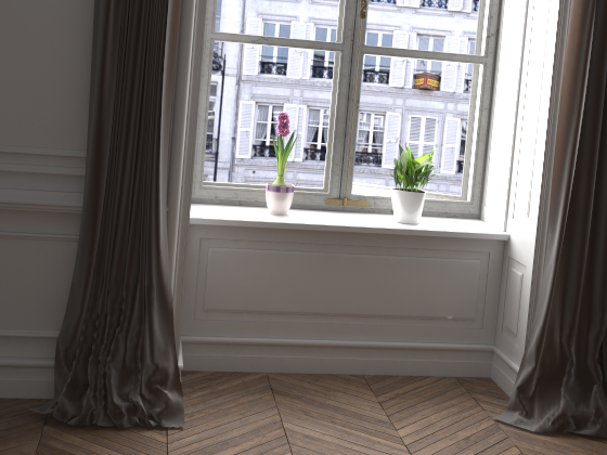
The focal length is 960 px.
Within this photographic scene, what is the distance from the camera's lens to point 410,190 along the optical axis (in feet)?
14.7

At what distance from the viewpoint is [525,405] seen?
13.3 feet

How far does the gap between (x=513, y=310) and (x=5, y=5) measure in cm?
251

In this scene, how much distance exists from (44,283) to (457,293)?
1.85 m

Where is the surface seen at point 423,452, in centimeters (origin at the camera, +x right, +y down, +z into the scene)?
(45, 83, 366)

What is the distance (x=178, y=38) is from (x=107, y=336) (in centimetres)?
118

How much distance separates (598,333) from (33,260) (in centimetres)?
232

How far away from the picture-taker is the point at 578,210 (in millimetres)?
3989

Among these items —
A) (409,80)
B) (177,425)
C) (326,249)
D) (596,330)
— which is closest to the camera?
(177,425)

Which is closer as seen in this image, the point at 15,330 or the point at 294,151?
the point at 15,330

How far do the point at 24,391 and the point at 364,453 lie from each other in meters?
1.36

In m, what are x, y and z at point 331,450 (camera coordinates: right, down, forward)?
(0.10, 0.81, 3.62)

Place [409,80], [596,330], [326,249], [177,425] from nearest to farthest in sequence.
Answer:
[177,425] < [596,330] < [326,249] < [409,80]

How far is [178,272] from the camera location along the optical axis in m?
3.91

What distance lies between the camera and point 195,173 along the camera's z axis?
452 centimetres

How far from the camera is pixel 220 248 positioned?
4293 millimetres

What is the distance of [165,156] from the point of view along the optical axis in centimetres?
369

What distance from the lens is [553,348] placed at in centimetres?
407

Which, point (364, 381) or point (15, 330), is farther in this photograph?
point (364, 381)

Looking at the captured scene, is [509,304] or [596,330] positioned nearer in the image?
[596,330]

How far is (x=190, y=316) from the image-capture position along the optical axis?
4.33 metres

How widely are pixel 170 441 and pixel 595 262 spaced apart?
6.14 ft

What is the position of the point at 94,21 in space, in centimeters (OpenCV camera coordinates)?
(-80, -79, 364)
